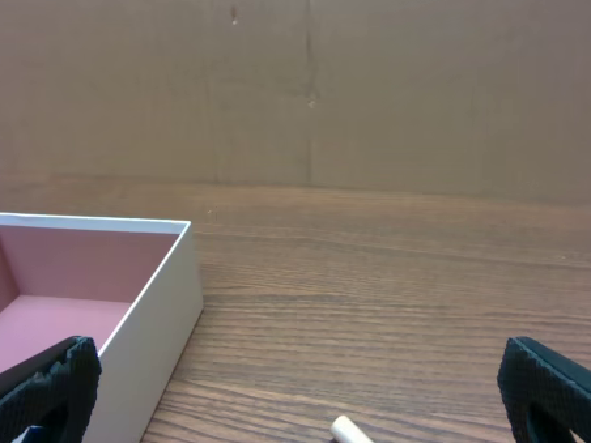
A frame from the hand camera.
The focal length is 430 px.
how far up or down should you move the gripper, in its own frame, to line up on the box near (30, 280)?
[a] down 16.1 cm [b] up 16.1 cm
a
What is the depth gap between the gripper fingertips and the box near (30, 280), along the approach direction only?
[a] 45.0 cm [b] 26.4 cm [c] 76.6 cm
b
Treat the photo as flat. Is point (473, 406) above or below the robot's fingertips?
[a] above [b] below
b
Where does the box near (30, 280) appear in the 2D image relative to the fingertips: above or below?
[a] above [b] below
a
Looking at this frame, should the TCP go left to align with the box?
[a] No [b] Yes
b
